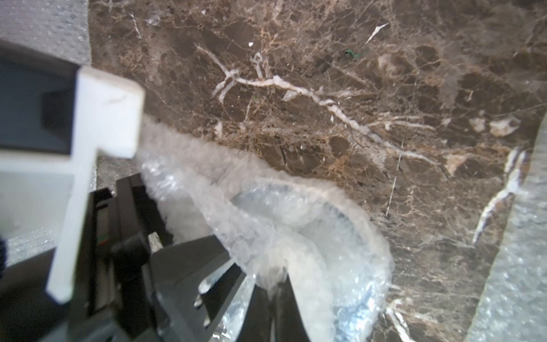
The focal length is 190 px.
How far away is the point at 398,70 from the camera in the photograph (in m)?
0.147

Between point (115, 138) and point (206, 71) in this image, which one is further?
point (206, 71)

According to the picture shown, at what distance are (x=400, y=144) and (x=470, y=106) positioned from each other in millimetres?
50

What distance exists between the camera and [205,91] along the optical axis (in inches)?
7.37

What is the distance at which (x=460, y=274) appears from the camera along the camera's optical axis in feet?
0.509

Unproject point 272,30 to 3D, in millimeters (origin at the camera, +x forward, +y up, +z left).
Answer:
(165, 112, 0)

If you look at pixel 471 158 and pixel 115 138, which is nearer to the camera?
pixel 115 138

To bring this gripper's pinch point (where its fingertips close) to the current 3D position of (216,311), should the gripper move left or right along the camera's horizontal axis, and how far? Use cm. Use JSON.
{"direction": "left", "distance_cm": 3.5}

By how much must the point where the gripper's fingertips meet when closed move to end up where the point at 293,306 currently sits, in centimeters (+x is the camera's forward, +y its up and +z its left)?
(-2.5, 0.4, -0.7)

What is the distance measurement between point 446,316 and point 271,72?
24.6cm

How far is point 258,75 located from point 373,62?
3.73 inches

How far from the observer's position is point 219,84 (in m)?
0.183

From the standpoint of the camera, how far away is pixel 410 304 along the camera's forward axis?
0.550 feet

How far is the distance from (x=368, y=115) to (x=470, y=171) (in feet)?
0.274

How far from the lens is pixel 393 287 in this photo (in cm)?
16.9

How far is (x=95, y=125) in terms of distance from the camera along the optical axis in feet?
0.238

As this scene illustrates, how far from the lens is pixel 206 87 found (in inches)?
7.33

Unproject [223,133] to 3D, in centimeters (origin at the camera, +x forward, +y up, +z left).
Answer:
(18.8, 3.4, 4.8)

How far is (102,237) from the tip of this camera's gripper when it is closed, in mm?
92

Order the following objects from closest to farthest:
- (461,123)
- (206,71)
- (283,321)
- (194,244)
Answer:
(283,321)
(194,244)
(461,123)
(206,71)

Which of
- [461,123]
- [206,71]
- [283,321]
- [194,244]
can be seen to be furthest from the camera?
[206,71]

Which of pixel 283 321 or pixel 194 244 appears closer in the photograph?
pixel 283 321

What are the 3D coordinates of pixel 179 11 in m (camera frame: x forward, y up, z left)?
(0.183, 0.141, 0.089)

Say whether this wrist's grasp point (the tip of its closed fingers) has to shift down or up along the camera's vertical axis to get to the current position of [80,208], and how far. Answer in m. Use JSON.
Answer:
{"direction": "up", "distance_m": 0.037}

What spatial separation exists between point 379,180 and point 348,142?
0.128 ft

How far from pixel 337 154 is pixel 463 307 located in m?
0.156

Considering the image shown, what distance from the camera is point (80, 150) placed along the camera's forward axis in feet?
0.236
